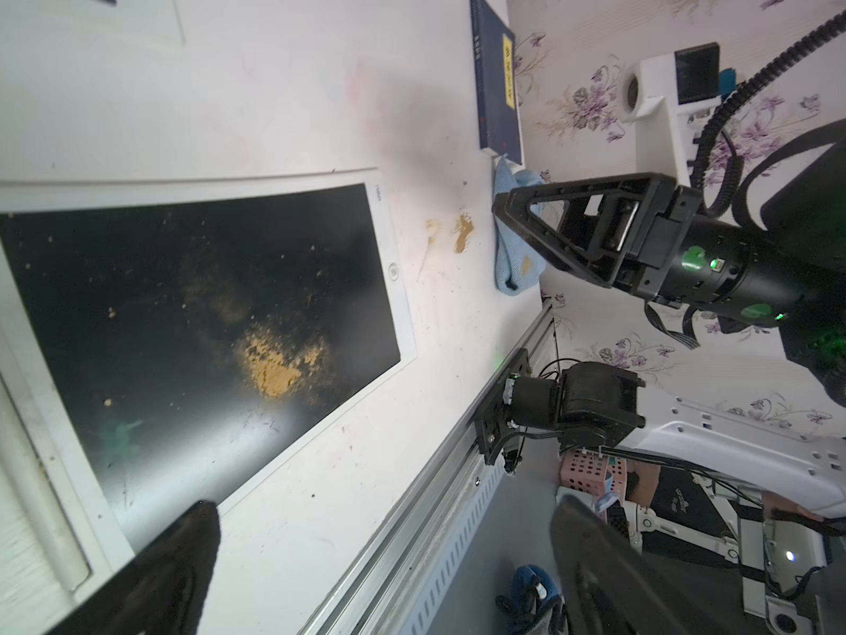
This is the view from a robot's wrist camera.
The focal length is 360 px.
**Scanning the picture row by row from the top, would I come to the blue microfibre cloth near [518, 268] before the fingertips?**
Yes.

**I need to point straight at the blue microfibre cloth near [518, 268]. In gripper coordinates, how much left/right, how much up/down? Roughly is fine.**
Move the gripper 0.18 meters to the right and 0.08 meters down.

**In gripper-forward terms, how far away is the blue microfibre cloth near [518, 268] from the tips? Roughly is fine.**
Around 0.40 meters to go.

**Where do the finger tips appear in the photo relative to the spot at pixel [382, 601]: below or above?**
The finger tips appear above the spot at pixel [382, 601] in the photo.

